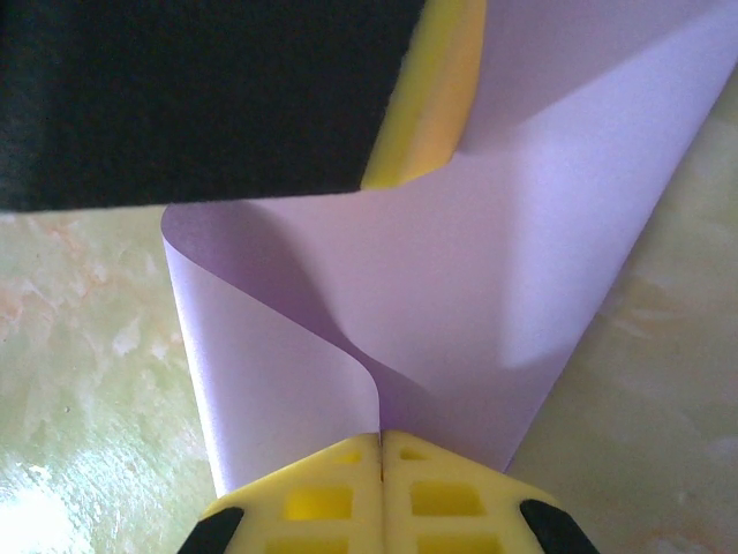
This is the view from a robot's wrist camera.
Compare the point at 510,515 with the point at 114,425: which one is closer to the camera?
It looks like the point at 510,515 is nearer.
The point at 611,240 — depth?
It's 77mm away.
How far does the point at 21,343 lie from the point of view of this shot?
About 161mm.
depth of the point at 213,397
Depth: 117mm.
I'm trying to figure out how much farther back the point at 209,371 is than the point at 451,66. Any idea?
Roughly 64mm.
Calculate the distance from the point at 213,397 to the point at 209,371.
approx 7mm
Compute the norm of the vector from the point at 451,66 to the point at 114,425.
Around 141mm.
